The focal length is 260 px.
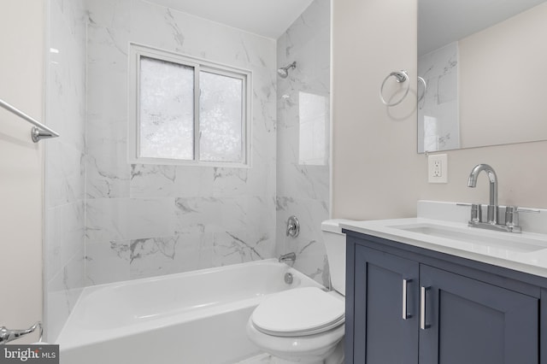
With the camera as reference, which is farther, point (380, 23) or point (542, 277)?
point (380, 23)

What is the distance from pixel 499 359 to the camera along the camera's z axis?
59cm

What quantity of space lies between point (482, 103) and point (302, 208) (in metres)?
1.34

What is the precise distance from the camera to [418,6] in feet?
4.23

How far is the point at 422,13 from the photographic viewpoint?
4.17ft

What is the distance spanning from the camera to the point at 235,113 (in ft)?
8.03

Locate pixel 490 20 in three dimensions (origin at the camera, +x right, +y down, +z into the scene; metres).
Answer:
(0.88, -0.66, 1.04)

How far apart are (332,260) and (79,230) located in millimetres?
1650

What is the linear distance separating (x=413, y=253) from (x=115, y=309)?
6.56 feet

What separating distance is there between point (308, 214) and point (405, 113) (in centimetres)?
101

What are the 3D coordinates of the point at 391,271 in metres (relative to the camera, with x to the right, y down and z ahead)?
(0.40, 0.30, 0.86)

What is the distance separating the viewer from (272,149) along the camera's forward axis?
2.50 meters

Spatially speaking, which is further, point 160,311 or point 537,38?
point 160,311

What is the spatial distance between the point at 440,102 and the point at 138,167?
2.01 meters

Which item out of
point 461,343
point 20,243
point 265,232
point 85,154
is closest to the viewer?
point 461,343

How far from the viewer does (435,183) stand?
1.22m

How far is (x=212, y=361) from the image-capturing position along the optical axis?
4.65ft

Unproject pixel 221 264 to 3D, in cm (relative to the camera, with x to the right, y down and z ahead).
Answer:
(-46, 73, 227)

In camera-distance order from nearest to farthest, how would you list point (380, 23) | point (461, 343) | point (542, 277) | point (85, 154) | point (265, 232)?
point (542, 277) < point (461, 343) < point (380, 23) < point (85, 154) < point (265, 232)

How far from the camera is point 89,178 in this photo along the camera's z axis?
1831mm

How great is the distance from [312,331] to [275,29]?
2.37 meters

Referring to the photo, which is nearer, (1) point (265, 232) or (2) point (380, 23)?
(2) point (380, 23)

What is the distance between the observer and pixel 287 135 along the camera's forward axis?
7.66ft
